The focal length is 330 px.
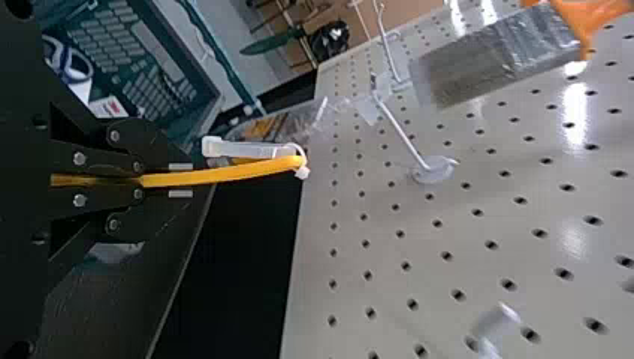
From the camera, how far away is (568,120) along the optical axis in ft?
0.833

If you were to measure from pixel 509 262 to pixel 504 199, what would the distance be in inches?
2.01

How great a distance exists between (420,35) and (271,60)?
9.130 ft

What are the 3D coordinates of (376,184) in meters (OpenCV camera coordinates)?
(0.051, 0.006, 0.306)

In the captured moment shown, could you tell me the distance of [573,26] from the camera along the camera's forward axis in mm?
198

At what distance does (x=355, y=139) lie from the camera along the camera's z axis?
0.376 meters

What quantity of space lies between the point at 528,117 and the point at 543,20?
8.5cm

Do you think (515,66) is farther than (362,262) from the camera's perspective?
No

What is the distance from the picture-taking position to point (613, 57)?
0.279 m

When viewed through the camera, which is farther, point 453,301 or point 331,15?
point 331,15

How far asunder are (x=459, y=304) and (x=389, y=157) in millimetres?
162

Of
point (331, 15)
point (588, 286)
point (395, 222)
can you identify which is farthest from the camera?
point (331, 15)

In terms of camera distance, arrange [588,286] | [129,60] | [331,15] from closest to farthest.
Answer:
[588,286], [129,60], [331,15]

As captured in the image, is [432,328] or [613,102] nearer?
[432,328]

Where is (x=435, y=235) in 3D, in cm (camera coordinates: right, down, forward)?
(8.3, 4.2, 23.7)

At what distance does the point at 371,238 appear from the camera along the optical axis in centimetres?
26.3

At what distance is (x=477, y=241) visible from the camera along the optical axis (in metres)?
0.218

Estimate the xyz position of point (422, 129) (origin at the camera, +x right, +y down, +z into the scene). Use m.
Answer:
(0.103, -0.050, 0.332)

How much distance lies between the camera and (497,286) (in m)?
0.193

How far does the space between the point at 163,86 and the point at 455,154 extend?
0.440 meters

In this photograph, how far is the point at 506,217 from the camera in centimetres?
22.1

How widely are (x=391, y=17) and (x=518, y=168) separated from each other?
127.05 inches

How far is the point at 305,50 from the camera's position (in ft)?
10.059
